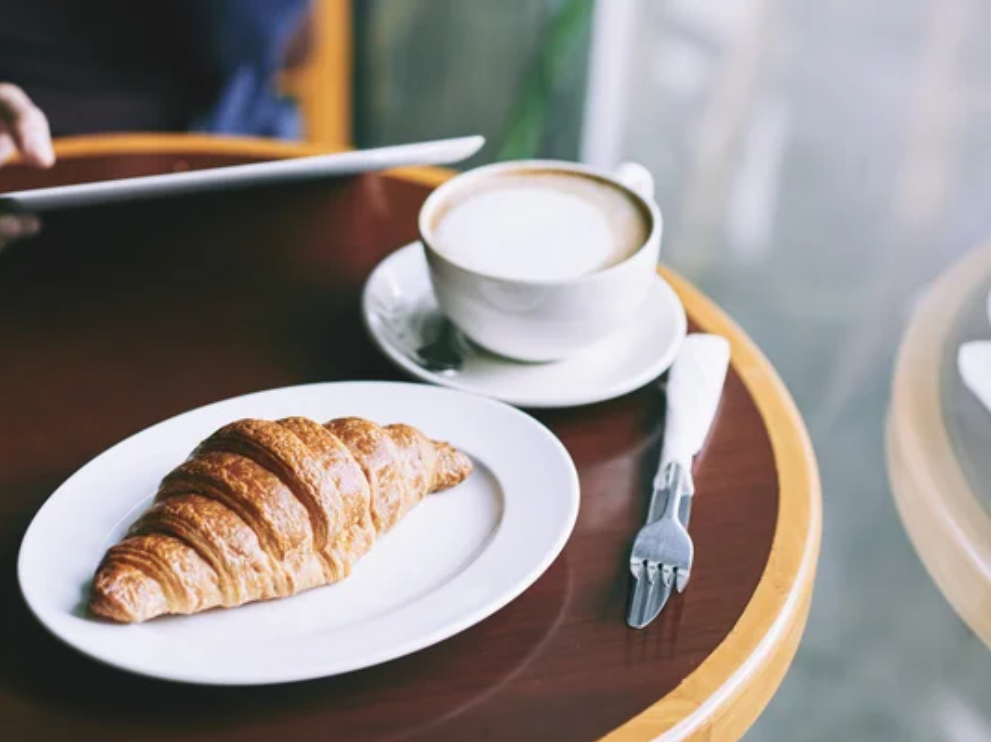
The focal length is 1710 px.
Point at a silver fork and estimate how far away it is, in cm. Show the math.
Position in the image: (675, 478)
Edge pixels: (646, 623), (705, 333)
Size in the image = sqrt((705 - 646)**2 + (623 - 333)**2) = 296 px
Actual size ~ 13.3 cm
Distance from the camera = focal length * actual size / size in the image = 1710 * 13.3 / 296 = 76.8 cm
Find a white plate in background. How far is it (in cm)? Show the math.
Position in the image: (515, 376)
Edge pixels: (367, 320), (668, 365)
Size in the image = sqrt((668 - 367)**2 + (365 - 320)**2) = 304 px
Actual size ~ 15.2 cm
Distance from the camera = focal length * actual size / size in the image = 1710 * 15.2 / 304 = 85.5 cm
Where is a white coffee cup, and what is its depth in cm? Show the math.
Position in the image: (543, 300)
Edge pixels: (434, 285), (657, 266)
Size in the image = sqrt((657 - 434)**2 + (285 - 266)**2) = 224 px
Actual size ~ 10.7 cm
Distance from the camera = focal length * actual size / size in the image = 1710 * 10.7 / 224 = 81.7 cm
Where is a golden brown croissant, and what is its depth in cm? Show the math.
Position in the image: (268, 516)
Edge pixels: (93, 586), (447, 445)
Size in the image = sqrt((447 - 93)**2 + (586 - 445)**2) = 381 px
Actual size ~ 15.5 cm
Distance from the camera = focal length * actual size / size in the image = 1710 * 15.5 / 381 = 69.6 cm
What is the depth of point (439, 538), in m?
0.73
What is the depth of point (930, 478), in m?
0.78
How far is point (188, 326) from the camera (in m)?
0.91
